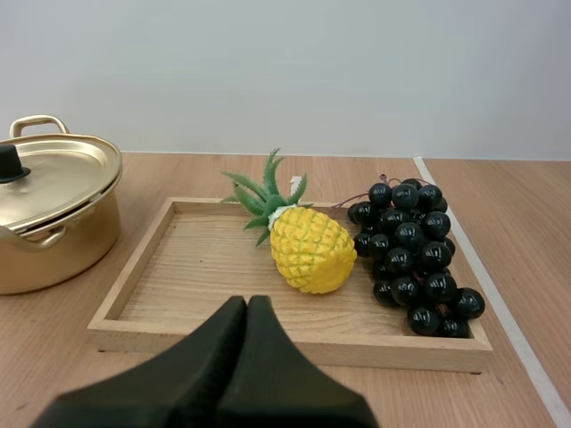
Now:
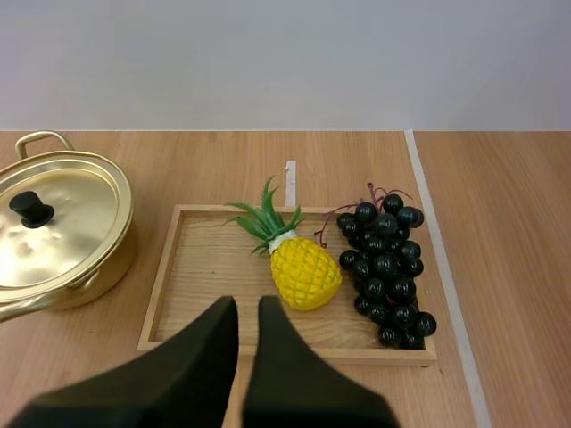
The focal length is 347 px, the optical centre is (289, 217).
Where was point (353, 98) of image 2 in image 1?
[360, 118]
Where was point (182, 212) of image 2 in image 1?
[174, 204]
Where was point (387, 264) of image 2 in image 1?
[412, 232]
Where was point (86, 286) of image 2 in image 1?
[42, 245]
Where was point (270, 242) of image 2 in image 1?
[271, 215]
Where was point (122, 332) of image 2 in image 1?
[74, 321]
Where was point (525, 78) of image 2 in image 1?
[528, 98]
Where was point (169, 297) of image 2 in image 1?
[143, 283]
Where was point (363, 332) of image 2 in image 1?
[387, 325]
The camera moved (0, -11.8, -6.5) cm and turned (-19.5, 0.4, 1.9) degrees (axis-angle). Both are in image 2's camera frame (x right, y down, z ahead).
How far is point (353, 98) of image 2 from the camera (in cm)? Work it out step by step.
In image 1: (360, 118)
Lens distortion: small
Without the rotation = (360, 118) rotated by (19.5, -0.4, -1.9) degrees = (364, -32)
Disparity in y = -32 - 98 = -130 px
Pixels from centre = -32 - 217 = -249 px
Depth = (focal length * move down - pixels from centre * move ahead) / disparity = (347 * (-11.8) - (-249) * (-6.5)) / (-130) = (-4094.6 - 1618.5) / (-130) = -5713.1 / (-130) = 43.9 cm
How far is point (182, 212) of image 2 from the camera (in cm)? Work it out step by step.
In image 1: (174, 204)
Lens distortion: small
Without the rotation = (174, 204) rotated by (19.5, -0.4, -1.9) degrees = (160, 83)
Disparity in y = 83 - 212 = -129 px
Pixels from centre = 83 - 217 = -134 px
Depth = (focal length * move down - pixels from centre * move ahead) / disparity = (347 * (-11.8) - (-134) * (-6.5)) / (-129) = (-4094.6 - 871) / (-129) = -4965.6 / (-129) = 38.5 cm
